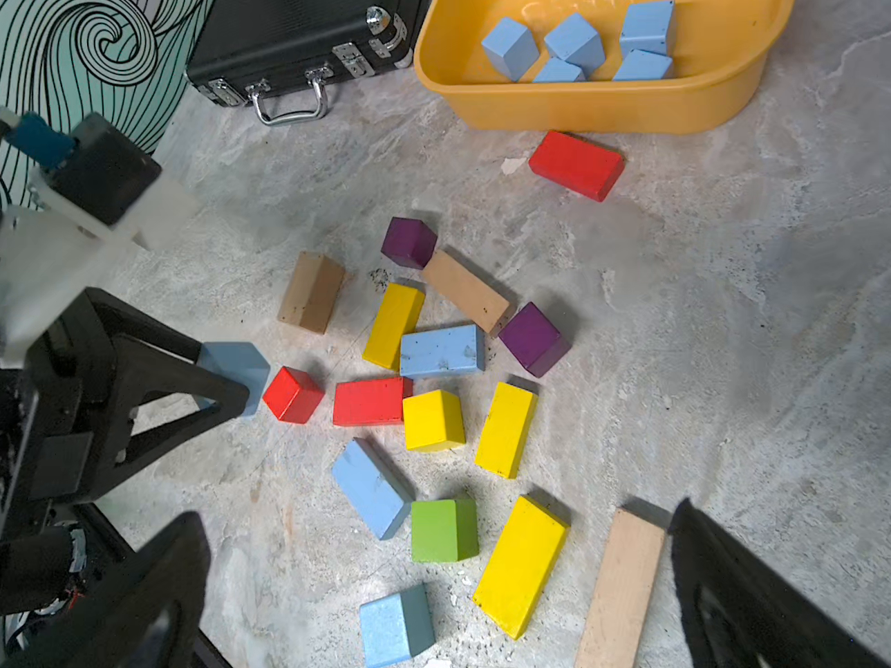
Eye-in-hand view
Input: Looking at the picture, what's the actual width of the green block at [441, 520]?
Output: 39 mm.
